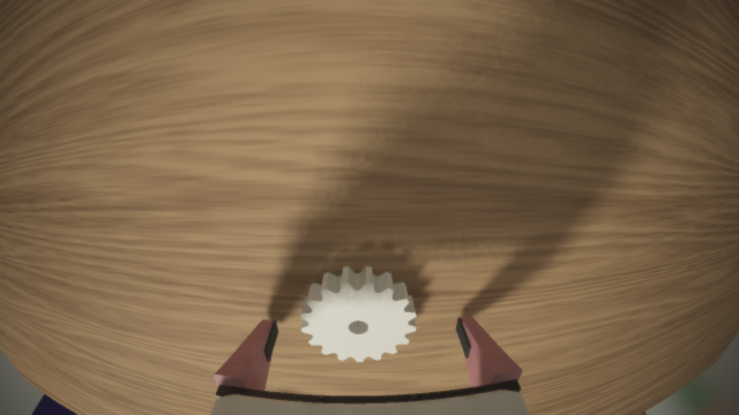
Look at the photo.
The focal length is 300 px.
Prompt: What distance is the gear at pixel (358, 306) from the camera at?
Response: about 12.5 cm

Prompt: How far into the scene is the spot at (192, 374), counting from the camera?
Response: about 16.9 cm

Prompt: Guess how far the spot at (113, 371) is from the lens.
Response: about 18.0 cm

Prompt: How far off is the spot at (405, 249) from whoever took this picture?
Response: about 12.8 cm

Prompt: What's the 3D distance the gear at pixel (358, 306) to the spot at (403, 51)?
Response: about 10.2 cm

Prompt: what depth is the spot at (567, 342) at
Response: about 16.5 cm

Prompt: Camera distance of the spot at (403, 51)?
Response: about 9.6 cm

